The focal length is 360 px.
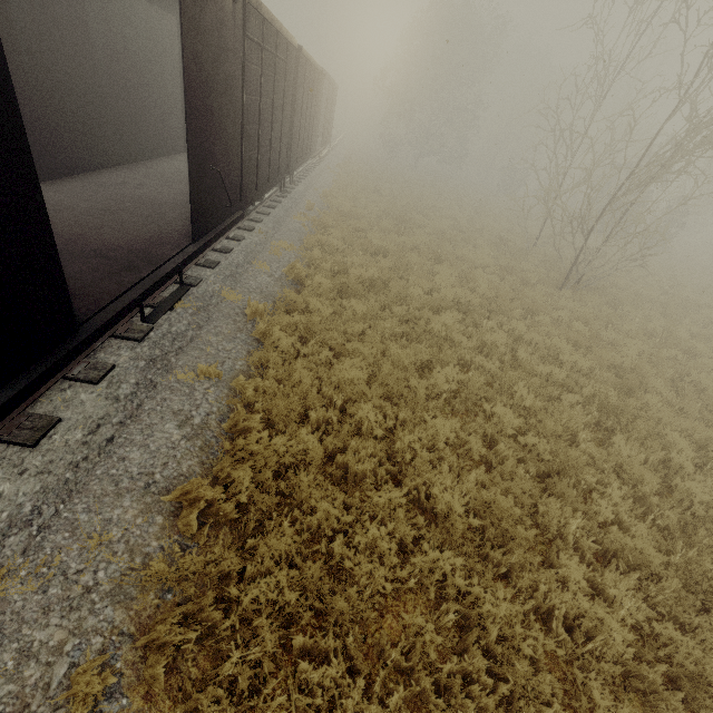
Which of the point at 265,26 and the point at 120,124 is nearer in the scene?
the point at 265,26

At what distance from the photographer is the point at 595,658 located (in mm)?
3637

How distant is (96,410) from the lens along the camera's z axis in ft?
13.9

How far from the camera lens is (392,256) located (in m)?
12.2

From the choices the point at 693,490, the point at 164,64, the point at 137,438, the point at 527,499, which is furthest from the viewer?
the point at 164,64

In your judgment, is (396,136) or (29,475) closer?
(29,475)

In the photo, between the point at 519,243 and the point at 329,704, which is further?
the point at 519,243

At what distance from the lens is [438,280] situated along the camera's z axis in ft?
34.4

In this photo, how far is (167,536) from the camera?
351 cm

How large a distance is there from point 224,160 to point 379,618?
720 centimetres

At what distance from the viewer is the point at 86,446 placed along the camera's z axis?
3.90 m

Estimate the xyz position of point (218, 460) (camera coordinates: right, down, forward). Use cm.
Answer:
(-167, 126, 432)

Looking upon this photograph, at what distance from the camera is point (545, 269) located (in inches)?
605

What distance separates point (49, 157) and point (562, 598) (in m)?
10.6

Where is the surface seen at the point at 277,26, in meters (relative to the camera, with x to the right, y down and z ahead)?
(-1.77, -7.45, 8.04)

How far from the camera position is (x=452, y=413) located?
6.60 metres

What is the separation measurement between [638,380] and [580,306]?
4.82 meters

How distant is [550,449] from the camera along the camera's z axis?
18.2ft

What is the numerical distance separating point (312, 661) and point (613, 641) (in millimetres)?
2911

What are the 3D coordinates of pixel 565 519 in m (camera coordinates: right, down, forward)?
(2.76, 2.16, 4.71)

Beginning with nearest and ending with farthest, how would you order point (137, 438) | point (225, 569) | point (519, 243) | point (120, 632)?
1. point (120, 632)
2. point (225, 569)
3. point (137, 438)
4. point (519, 243)

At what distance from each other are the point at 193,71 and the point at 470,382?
6285 millimetres

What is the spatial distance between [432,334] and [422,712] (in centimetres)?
632
